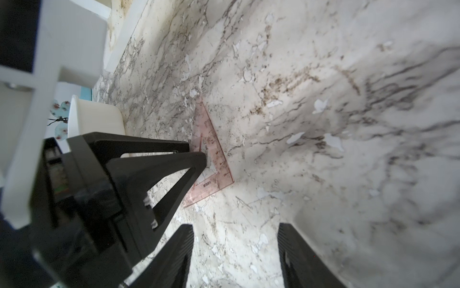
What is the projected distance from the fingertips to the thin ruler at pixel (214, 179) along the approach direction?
5.7 centimeters

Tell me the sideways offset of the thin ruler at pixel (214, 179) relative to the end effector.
1.6 centimeters to the left

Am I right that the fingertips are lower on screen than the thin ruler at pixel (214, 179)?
yes

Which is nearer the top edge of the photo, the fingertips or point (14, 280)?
the fingertips

